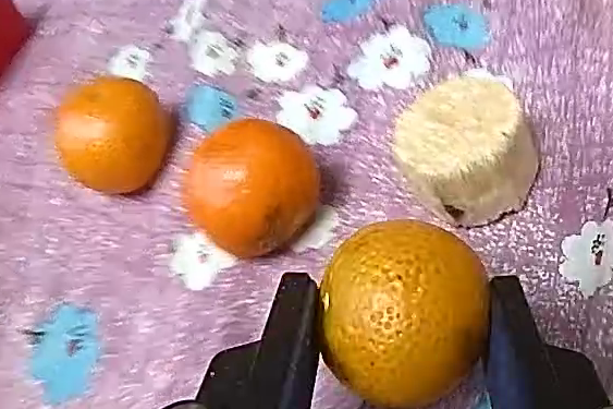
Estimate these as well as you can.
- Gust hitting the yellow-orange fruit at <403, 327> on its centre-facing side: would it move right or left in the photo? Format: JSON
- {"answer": "right"}
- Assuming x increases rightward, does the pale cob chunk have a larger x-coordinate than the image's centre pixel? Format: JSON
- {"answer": "yes"}
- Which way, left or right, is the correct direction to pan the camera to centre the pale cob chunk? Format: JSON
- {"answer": "right"}
